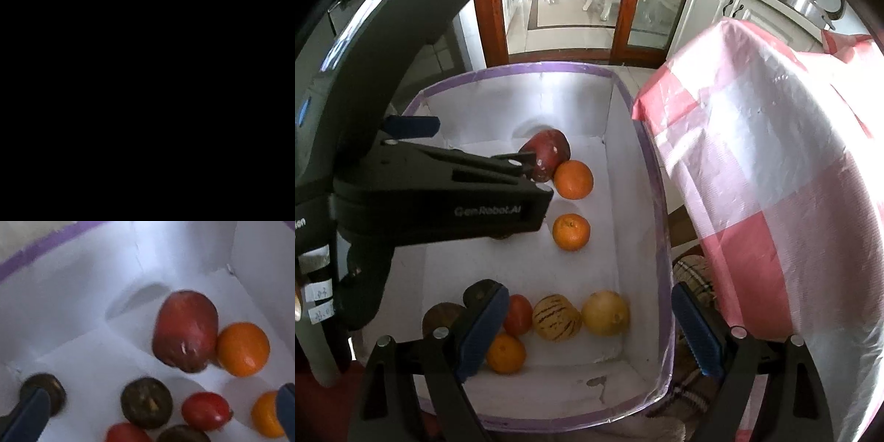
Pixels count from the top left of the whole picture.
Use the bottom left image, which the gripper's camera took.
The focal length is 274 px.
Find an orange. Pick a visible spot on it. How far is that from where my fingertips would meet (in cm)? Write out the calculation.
Where the fingertips would meet: pixel (163, 382), depth ≈ 13.1 cm
Orange: pixel (242, 349), depth ≈ 21.3 cm
Ahead = object depth - fingertip depth = 21.3 - 13.1 = 8.2 cm
Right of the fingertips ≈ 6.3 cm
Down from the fingertips ≈ -0.4 cm
Distance = √(ahead² + right² + down²) = √(8.2² + 6.3² + (-0.4)²) = 10.3 cm
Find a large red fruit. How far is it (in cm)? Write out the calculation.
Position in the image: (184, 332)
Edge pixels: (180, 370), (192, 290)
Span in pixels = √((192 - 180)² + (370 - 290)²) = 81 px
Physical span ≈ 6.6 cm
Depth = focal length · physical span / span in pixels = 274 · 6.6 / 81 = 22.3 cm
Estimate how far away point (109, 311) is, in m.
0.25
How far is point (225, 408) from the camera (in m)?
0.20
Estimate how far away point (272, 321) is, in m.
0.25
